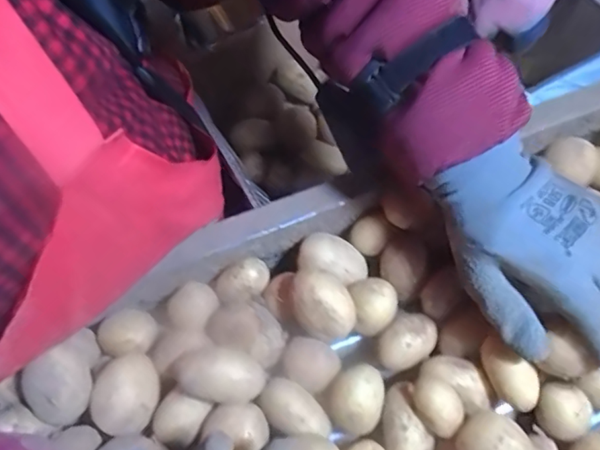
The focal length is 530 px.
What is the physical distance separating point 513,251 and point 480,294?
0.037m

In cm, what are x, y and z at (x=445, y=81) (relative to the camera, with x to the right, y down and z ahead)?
(8.9, -8.8, 32.2)

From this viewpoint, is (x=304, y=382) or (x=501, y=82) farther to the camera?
(x=304, y=382)

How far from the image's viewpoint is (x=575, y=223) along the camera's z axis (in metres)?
0.321

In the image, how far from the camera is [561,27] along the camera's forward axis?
1.937 ft

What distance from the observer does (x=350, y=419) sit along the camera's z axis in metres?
0.368

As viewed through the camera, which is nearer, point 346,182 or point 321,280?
point 321,280

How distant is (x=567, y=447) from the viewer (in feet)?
1.194

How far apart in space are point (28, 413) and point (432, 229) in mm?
324

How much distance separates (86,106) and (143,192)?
7.2 cm

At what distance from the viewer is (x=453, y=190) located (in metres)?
0.337

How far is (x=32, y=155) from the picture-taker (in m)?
0.189

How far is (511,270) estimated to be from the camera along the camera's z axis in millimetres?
329

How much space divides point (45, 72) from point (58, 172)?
0.039 m

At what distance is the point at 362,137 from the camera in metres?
0.374

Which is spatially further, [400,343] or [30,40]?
[400,343]

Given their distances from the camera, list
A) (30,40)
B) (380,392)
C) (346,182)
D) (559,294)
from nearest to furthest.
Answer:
1. (30,40)
2. (559,294)
3. (380,392)
4. (346,182)

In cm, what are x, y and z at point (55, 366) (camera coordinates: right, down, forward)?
(-16.5, 9.6, 35.8)

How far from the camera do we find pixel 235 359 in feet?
1.189

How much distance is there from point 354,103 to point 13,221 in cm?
23.9

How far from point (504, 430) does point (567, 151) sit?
10.05 inches

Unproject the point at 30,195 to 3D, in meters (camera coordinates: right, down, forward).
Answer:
(-0.100, -0.011, 0.196)

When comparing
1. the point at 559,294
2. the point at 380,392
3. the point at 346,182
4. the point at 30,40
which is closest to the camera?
the point at 30,40
